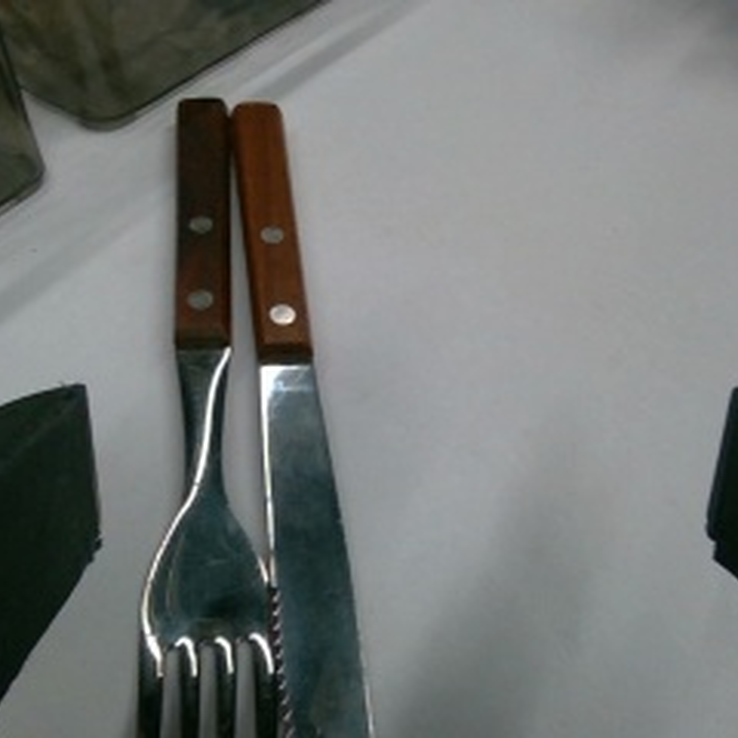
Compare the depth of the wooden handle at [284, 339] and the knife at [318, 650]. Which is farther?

The wooden handle is the farther one.

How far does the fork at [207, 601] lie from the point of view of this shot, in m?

Looks like 0.124 metres.

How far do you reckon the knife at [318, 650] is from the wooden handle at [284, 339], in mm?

roughly 68 millimetres

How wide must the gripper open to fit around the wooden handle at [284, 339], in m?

0.014 metres

